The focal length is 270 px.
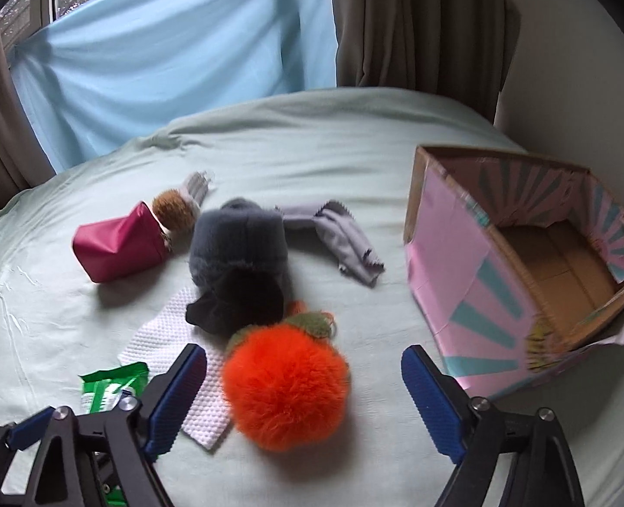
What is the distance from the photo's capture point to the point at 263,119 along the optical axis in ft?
1.60

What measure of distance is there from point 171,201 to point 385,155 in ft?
1.00

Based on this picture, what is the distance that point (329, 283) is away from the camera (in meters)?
0.23

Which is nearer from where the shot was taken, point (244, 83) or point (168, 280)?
point (168, 280)

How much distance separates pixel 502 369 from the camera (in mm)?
107

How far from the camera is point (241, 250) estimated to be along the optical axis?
0.18m

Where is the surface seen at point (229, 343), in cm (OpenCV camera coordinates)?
(-5.2, 5.7, 15.6)

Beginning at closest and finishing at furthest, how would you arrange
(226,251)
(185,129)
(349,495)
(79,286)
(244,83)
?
(349,495), (226,251), (79,286), (185,129), (244,83)

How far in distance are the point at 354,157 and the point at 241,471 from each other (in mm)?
394

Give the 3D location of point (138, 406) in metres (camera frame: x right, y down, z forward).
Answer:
(-0.055, 0.047, 0.060)

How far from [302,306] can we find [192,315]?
8.7cm

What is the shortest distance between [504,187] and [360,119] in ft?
1.19

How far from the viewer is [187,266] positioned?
24.7 centimetres

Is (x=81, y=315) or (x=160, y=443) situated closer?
(x=160, y=443)

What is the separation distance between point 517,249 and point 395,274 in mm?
154

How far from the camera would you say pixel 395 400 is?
153mm

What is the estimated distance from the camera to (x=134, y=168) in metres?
0.44

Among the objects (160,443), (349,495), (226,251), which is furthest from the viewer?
(226,251)

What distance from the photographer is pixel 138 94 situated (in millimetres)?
656

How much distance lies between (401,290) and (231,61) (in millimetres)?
872

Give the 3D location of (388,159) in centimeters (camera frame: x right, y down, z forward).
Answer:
(11.4, -14.1, 36.9)

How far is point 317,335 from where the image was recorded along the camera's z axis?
0.15 meters

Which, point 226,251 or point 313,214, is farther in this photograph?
point 313,214
